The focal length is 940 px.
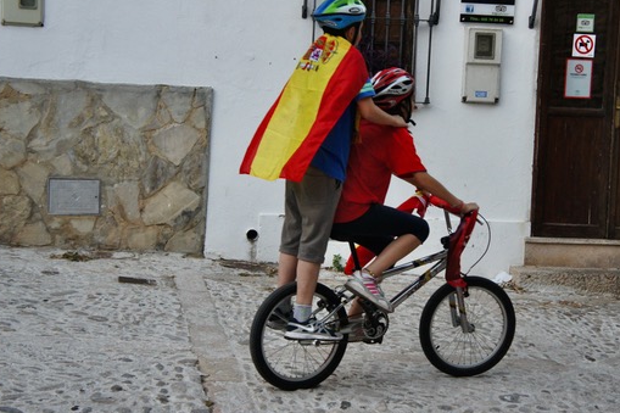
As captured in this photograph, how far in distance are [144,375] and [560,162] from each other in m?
4.11

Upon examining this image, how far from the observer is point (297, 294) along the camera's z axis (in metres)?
4.41

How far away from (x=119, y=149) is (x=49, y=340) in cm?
241

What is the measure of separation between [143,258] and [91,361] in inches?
93.8

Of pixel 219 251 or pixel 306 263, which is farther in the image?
pixel 219 251

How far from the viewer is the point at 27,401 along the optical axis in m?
4.17

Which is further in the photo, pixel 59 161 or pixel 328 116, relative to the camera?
pixel 59 161

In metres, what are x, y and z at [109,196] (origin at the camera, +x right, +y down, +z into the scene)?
(-1.53, -0.07, 7.23)

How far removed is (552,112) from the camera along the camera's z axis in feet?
24.1

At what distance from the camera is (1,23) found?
7006 millimetres

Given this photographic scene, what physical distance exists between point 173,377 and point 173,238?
110 inches

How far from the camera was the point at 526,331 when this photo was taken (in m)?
5.97

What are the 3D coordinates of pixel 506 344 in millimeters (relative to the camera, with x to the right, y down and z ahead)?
(1040, 730, 4996)

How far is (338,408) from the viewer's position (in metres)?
4.33

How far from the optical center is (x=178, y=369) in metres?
4.72

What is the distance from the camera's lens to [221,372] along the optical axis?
4728 millimetres

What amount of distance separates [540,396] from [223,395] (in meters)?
1.57

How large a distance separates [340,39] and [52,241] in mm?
3612

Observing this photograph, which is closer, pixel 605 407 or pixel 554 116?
pixel 605 407

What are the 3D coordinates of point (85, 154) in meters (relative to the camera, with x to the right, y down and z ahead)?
(-1.69, -0.40, 7.17)

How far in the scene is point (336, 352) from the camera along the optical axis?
4.59 m
